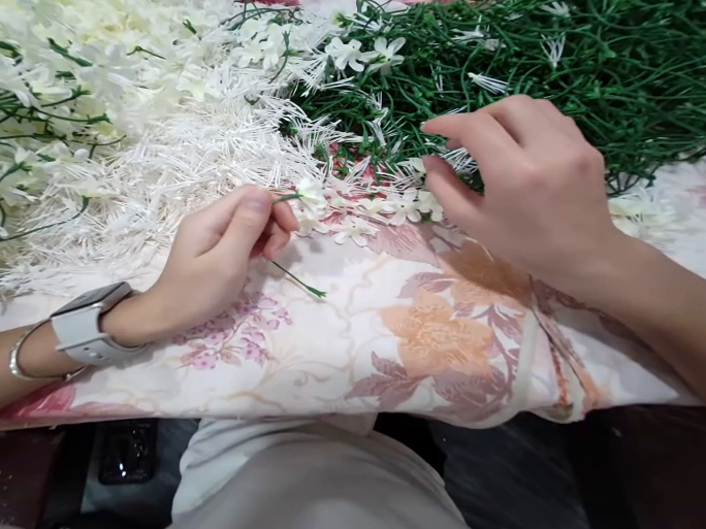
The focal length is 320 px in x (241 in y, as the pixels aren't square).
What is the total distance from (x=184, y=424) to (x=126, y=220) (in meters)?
0.517

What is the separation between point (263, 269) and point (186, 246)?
81 millimetres

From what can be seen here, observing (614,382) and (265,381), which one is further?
(614,382)

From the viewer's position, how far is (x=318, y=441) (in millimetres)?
390

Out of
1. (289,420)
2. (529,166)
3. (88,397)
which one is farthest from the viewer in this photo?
(289,420)

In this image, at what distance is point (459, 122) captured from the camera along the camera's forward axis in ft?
0.537

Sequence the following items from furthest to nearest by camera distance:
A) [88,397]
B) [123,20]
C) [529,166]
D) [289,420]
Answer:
1. [289,420]
2. [123,20]
3. [88,397]
4. [529,166]

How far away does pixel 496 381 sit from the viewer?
0.759 feet

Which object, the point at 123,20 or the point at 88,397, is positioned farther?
the point at 123,20

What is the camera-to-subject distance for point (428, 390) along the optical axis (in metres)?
0.224

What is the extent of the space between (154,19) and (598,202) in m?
0.355

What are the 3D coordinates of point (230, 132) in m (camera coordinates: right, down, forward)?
(-0.090, -0.129, 0.211)

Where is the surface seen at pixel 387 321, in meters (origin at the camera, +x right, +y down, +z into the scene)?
(0.018, 0.047, 0.229)

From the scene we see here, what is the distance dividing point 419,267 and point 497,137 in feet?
0.387

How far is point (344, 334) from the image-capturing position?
0.222 metres

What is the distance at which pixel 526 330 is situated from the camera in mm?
242

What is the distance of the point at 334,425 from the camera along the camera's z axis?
1.295ft

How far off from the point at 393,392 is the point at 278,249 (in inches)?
5.24

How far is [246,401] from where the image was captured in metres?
0.202

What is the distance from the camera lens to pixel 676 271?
0.203m

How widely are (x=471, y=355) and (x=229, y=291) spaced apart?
15.9 cm

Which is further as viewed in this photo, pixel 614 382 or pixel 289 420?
pixel 289 420

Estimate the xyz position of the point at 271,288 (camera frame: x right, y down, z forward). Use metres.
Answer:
(-0.058, 0.022, 0.221)
